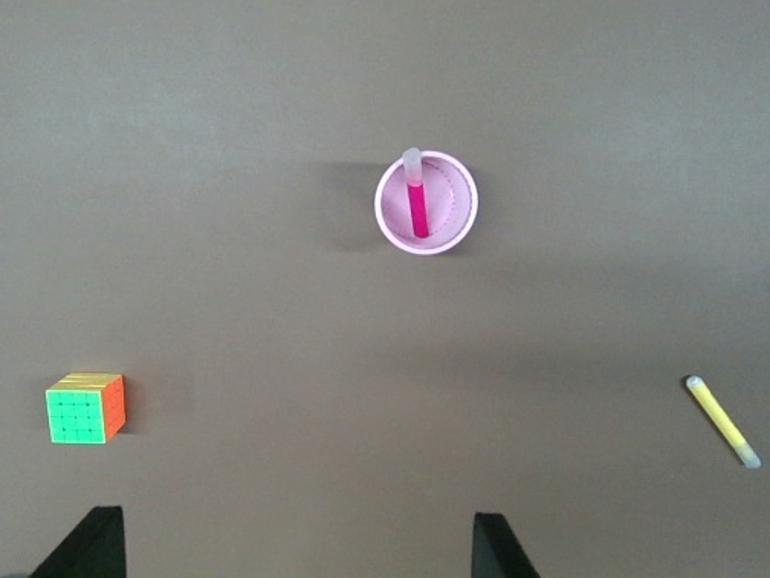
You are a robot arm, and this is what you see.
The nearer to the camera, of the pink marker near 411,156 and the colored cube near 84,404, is the pink marker.
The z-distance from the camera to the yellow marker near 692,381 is sixty-four centimetres.
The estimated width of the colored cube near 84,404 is eight centimetres.
